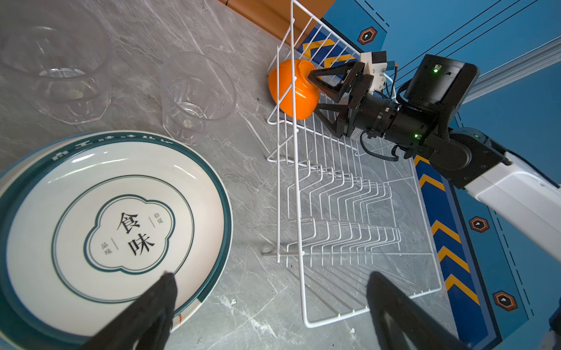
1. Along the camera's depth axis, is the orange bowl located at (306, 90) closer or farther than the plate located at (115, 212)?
farther
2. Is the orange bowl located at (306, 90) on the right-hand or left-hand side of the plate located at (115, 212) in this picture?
right
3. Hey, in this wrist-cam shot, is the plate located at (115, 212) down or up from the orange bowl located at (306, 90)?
down
